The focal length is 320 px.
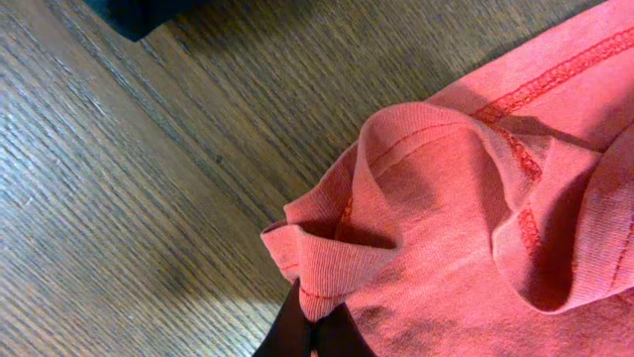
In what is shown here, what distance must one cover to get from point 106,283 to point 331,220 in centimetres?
6.6

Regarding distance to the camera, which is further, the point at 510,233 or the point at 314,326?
the point at 510,233

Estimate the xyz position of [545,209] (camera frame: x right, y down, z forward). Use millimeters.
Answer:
(74, 10, 104)

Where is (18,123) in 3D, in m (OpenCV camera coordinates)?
(-0.078, -0.015, 0.083)

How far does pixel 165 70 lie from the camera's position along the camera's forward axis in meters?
0.09

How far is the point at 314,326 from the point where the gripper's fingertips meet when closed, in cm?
2.6

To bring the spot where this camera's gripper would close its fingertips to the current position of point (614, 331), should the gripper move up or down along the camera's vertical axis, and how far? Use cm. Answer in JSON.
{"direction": "down", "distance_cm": 2.0}

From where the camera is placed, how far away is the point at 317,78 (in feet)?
0.32

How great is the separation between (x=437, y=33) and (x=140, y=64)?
8.9 cm

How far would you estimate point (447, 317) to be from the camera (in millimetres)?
104

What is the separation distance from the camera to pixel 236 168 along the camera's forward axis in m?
0.09

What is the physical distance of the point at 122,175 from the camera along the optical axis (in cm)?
8.9

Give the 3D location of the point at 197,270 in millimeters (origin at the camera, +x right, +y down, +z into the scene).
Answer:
(-35, 27, 94)

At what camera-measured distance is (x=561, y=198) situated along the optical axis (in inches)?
4.09

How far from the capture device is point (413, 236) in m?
0.10

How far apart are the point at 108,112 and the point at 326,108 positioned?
0.199ft

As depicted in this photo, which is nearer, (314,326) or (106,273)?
(314,326)

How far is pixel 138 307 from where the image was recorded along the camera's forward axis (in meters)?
0.09

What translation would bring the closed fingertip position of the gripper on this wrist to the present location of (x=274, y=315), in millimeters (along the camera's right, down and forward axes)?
(-12, 8, 3)

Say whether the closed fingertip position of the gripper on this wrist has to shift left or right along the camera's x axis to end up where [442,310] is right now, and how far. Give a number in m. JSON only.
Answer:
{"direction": "right", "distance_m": 0.041}

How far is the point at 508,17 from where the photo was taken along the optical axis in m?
0.11

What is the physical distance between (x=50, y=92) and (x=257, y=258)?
0.234 feet

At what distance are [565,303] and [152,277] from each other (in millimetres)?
126
